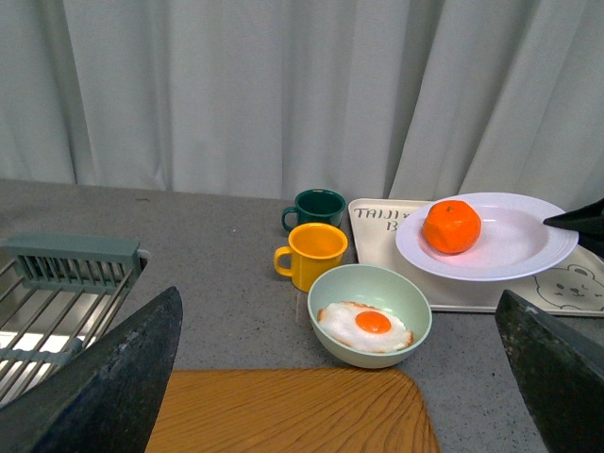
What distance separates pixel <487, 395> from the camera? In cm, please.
Close to 38.2 centimeters.

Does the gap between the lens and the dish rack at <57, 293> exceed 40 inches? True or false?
false

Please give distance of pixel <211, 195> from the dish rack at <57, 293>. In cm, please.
About 29.8 centimeters.

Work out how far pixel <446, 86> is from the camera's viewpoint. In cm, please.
Looks like 56.5 centimeters.

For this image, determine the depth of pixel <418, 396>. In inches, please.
Depth: 14.4 inches.

